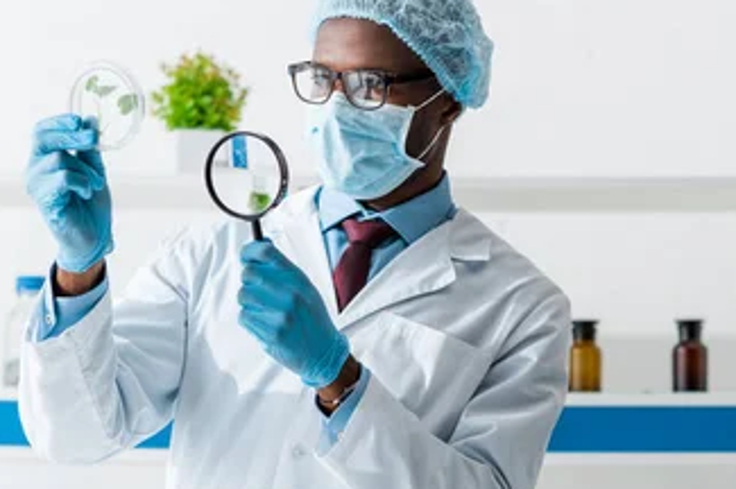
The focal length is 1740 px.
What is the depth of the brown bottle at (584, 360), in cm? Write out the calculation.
Endpoints: (585, 319), (585, 393)
True span ≈ 13.7 cm
Span in the image = 393 - 319 = 74 px
Depth = focal length * true span / span in the image = 1740 * 13.7 / 74 = 322.1 cm
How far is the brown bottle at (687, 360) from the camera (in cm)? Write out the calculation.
Endpoints: (690, 318), (690, 392)
True span ≈ 13.8 cm
Span in the image = 392 - 318 = 74 px
Depth = focal length * true span / span in the image = 1740 * 13.8 / 74 = 324.5 cm
